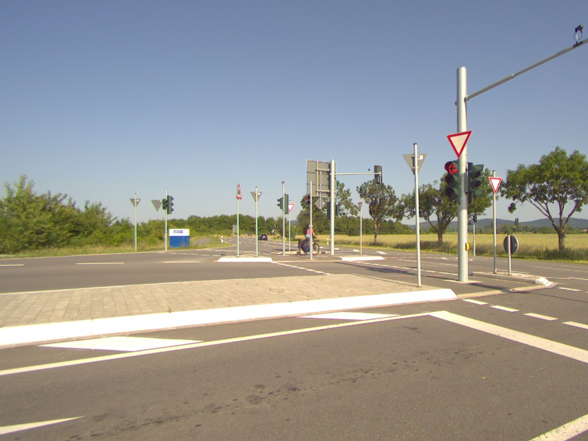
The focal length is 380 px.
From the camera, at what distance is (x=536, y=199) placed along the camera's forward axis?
3380 centimetres

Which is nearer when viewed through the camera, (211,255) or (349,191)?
(211,255)

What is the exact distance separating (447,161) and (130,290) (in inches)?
350

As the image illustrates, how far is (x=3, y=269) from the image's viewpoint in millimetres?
11235

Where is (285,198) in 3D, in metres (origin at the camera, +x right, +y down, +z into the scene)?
(-0.47, -1.24, 22.79)

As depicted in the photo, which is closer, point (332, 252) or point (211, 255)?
point (211, 255)

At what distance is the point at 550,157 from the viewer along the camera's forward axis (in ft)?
100

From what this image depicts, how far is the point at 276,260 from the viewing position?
1711cm

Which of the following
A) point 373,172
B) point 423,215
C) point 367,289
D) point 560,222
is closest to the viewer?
point 367,289

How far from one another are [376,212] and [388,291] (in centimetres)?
5177

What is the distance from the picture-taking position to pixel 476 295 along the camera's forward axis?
26.3 ft

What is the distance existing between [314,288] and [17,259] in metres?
11.6

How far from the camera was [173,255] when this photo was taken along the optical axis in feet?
58.2

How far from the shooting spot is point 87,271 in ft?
37.2

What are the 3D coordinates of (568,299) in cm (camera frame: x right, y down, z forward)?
(578, 160, 754)

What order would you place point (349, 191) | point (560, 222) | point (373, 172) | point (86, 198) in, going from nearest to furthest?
1. point (373, 172)
2. point (560, 222)
3. point (86, 198)
4. point (349, 191)

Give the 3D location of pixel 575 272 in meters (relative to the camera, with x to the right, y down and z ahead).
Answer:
(10.32, 1.83, 13.16)

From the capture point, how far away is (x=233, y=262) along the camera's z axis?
15.4 meters

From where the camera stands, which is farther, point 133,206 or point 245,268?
point 133,206

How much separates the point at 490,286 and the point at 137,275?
31.0 ft

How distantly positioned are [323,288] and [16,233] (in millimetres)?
28007

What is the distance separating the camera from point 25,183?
29.1 meters

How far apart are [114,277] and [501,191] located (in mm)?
35020
